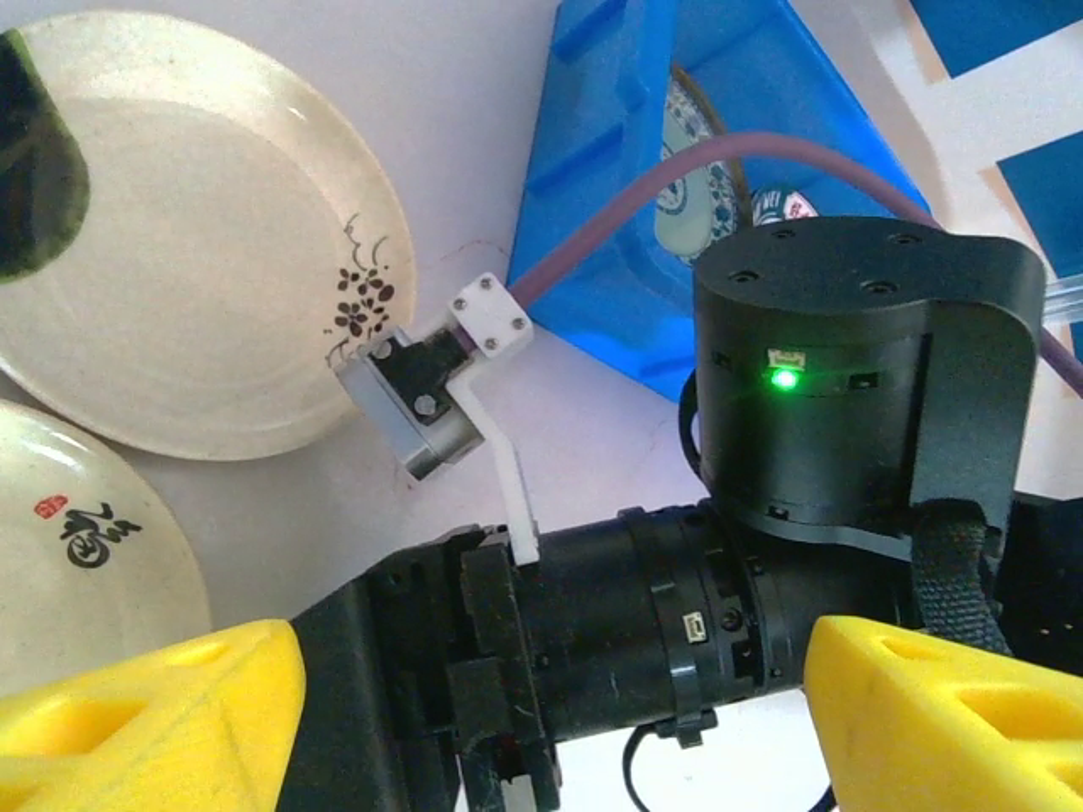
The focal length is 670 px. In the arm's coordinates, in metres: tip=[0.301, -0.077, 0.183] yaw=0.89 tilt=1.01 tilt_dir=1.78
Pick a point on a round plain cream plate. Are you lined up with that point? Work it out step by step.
Round plain cream plate: pixel (104, 587)
Where the gripper would land if it went straight down: (190, 622)
Gap right in the image ≈ -0.024 m
Gap up in the image ≈ 0.010 m
Image right, in the arm's axes = (cos(yaw), sin(yaw)) = (cos(0.89), sin(0.89)) = (0.629, 0.777)
Image up, in the arm's axes = (-sin(yaw), cos(yaw)) = (-0.777, 0.629)
Move = gap right · image right + gap up · image up = -0.024 · (0.629, 0.777) + 0.010 · (-0.777, 0.629) = (-0.023, -0.012) m
Target = tip + move = (0.301, -0.077) + (-0.023, -0.012) = (0.278, -0.089) m
Length of the move = √((-0.023)² + (-0.012)²) = 0.026 m
Lined up (within 0.02 m)? 0.026 ≥ 0.02, so no
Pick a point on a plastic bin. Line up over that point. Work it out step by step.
Plastic bin: pixel (750, 54)
Where the gripper would land if it went straight down: (190, 622)
Gap right in the image ≈ 0.263 m
Gap up in the image ≈ 0.330 m
Image right, in the arm's axes = (cos(yaw), sin(yaw)) = (cos(0.89), sin(0.89)) = (0.629, 0.777)
Image up, in the arm's axes = (-sin(yaw), cos(yaw)) = (-0.777, 0.629)
Move = gap right · image right + gap up · image up = 0.263 · (0.629, 0.777) + 0.330 · (-0.777, 0.629) = (-0.091, 0.412) m
Target = tip + move = (0.301, -0.077) + (-0.091, 0.412) = (0.210, 0.335) m
Length of the move = √((-0.091)² + 0.412²) = 0.422 m
Lined up before the move (within 0.02 m)? 0.422 ≥ 0.02, so no
